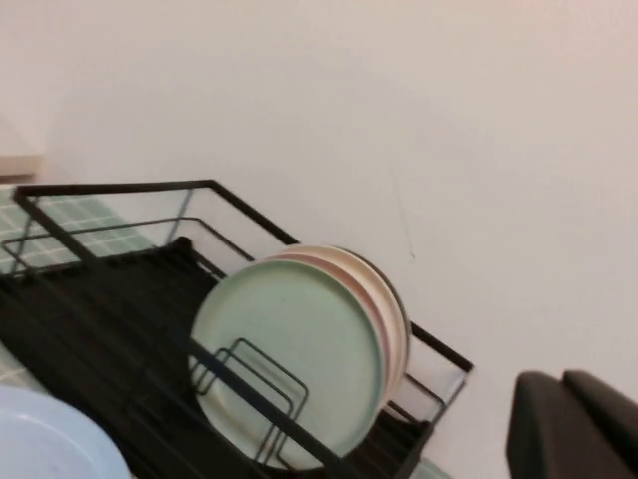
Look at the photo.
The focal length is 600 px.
**Depth of the rack at [101, 300] from the viewer (millimetres)? Return JSON.**
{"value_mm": 592}

**how far is the rack at [101, 300] from the spot at pixel [582, 268] in real life
Use millimetres. Return JSON.**
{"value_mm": 461}

**nearer the camera? the blue plate at [45, 439] or the spot at pixel [416, 90]
Return JSON.**
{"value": "blue plate at [45, 439]"}

**Tell me which of the spot at pixel [36, 44] and the spot at pixel [378, 156] is more distant from the lens. Return JSON.**
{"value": "spot at pixel [36, 44]"}

**Which object has the greater depth, the spot at pixel [582, 268] or the spot at pixel [51, 153]? Return JSON.**
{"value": "spot at pixel [51, 153]"}

**Need depth of the spot at pixel [84, 29] from the camera. Use millimetres. Return JSON.**
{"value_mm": 746}

**Let me know the depth of the spot at pixel [142, 53]. Use millimetres. Return JSON.**
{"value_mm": 719}

